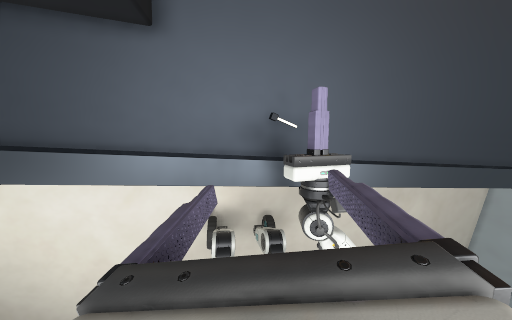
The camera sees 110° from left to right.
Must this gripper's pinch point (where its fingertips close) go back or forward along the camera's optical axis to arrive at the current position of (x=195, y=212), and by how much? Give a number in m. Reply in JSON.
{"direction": "back", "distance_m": 0.048}

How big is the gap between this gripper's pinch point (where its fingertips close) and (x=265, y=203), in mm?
1191

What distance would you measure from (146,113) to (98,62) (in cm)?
13.2

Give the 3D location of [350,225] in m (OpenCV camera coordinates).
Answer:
(0.817, 0.566, 1.551)

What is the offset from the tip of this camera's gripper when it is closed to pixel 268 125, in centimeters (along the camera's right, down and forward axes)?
(1.7, -12.3, 27.1)

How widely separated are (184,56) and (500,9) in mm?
917

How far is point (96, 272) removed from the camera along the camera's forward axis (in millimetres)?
1232

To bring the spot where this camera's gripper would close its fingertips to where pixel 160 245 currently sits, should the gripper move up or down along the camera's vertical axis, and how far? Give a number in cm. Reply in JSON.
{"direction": "down", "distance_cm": 2.0}

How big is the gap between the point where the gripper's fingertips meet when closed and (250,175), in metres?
0.240

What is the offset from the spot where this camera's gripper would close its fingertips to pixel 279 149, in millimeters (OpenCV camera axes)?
(49, -61, 291)

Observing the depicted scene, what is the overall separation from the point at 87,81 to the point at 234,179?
381mm

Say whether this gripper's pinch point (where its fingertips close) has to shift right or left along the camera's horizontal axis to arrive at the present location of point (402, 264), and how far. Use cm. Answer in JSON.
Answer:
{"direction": "right", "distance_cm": 3.2}

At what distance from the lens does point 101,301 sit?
0.063 metres

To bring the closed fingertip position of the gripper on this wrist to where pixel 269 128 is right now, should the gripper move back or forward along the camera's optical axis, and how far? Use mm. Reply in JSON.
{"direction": "forward", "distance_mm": 273}

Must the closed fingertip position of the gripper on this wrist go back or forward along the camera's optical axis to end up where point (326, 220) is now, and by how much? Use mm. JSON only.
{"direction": "forward", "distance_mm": 141}

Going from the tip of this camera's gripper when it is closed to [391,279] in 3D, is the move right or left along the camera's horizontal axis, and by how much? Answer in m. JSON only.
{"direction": "right", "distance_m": 0.025}

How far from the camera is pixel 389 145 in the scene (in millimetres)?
559

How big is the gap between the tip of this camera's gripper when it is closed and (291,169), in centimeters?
14.0

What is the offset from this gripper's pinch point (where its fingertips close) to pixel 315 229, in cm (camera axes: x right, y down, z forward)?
(9.8, 10.1, 13.8)

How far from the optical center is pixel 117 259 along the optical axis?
1.240 meters
